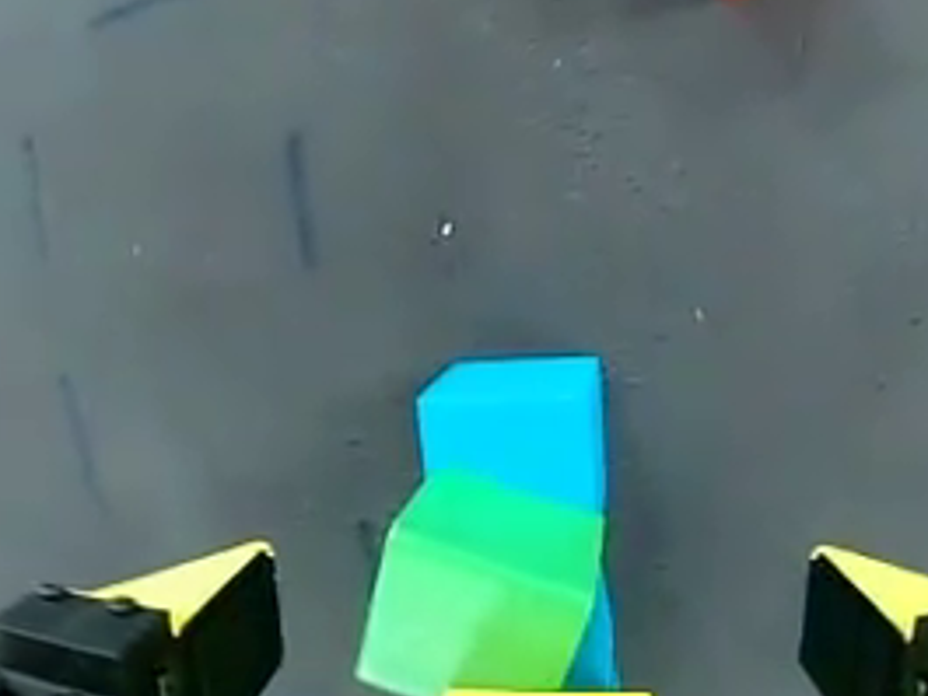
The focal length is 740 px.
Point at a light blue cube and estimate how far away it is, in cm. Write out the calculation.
Location: (509, 421)
Endpoints: (421, 433), (604, 433)
Span in pixels = 604 - 421 = 183 px
True span ≈ 3.1 cm
Distance from the camera = focal length · true span / span in pixels = 740 · 3.1 / 183 = 12.5 cm
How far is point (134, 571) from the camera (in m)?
0.17
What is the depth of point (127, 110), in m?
0.16
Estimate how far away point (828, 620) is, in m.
0.10
